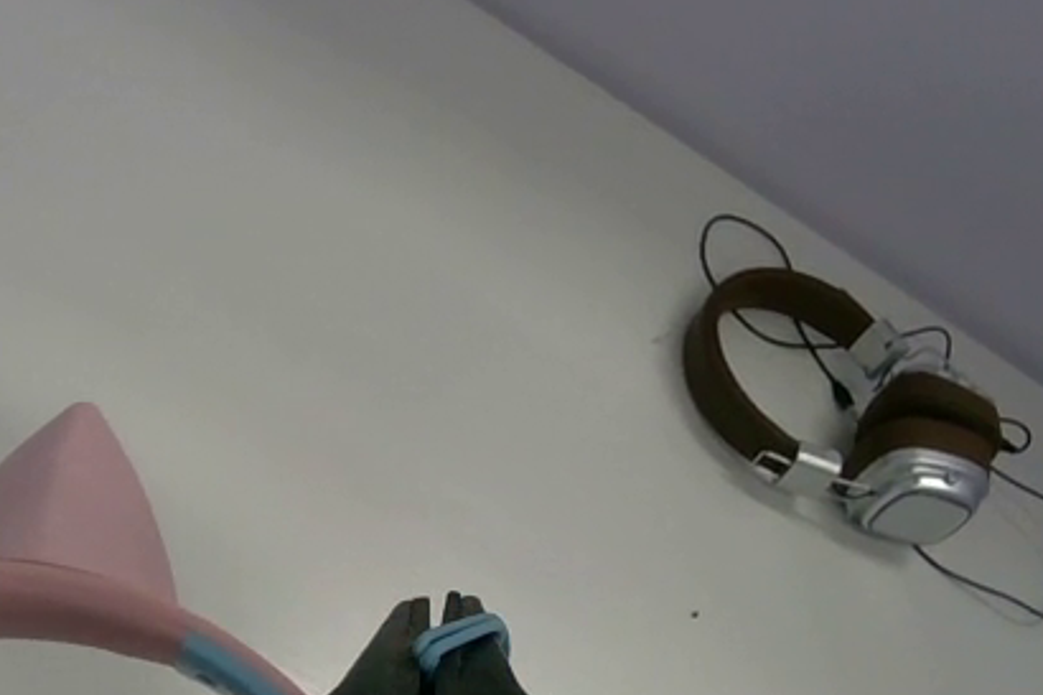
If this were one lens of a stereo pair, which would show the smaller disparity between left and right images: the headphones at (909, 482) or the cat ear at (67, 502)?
The headphones.
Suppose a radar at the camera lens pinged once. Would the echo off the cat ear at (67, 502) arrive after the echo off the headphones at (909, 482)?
No.
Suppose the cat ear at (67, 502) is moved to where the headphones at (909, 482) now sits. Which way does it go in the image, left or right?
Right.
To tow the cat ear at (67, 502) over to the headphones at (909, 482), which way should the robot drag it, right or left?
Right.
